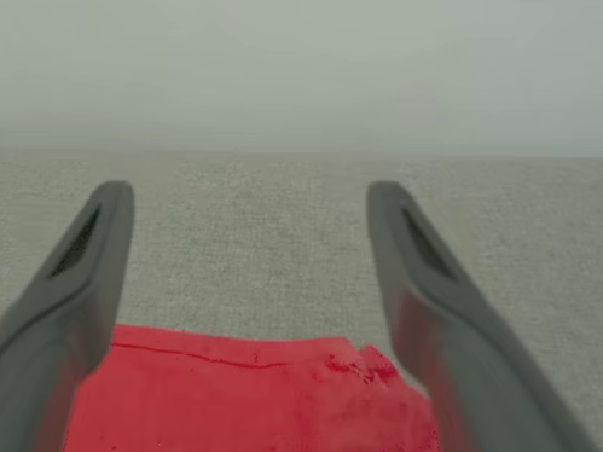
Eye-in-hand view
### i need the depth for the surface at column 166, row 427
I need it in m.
Roughly 0.257 metres from the viewpoint.

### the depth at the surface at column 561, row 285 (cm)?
Approximately 32.8 centimetres.

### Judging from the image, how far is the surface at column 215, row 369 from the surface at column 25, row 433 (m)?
They're about 0.218 metres apart.

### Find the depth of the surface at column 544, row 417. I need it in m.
It's 0.073 metres away.

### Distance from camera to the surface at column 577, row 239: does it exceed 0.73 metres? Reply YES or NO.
NO

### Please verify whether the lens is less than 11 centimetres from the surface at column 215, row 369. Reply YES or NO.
NO

